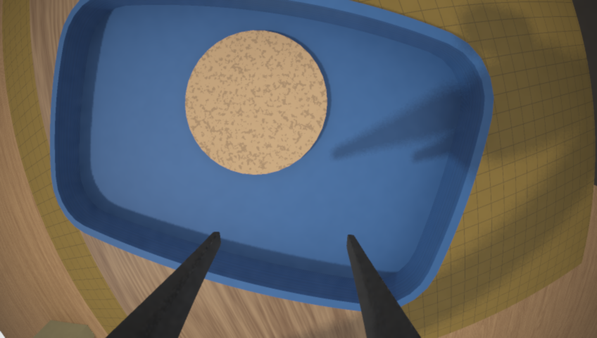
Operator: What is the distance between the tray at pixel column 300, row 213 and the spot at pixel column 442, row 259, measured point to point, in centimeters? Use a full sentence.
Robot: The actual distance between the tray at pixel column 300, row 213 and the spot at pixel column 442, row 259 is close to 9.5 centimeters.
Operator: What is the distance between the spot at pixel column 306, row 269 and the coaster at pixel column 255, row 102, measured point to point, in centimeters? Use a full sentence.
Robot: The actual distance between the spot at pixel column 306, row 269 and the coaster at pixel column 255, row 102 is close to 11.6 centimeters.
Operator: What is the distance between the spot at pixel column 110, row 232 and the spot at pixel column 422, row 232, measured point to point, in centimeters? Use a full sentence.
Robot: The actual distance between the spot at pixel column 110, row 232 and the spot at pixel column 422, row 232 is close to 21.9 centimeters.
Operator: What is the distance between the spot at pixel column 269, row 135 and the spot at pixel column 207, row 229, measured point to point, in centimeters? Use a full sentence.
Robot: The actual distance between the spot at pixel column 269, row 135 and the spot at pixel column 207, row 229 is close to 7.9 centimeters.
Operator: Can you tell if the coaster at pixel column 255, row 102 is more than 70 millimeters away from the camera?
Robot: yes
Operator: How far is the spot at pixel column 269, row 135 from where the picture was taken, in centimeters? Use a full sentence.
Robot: The z-distance from the camera to the spot at pixel column 269, row 135 is 15.9 centimeters.
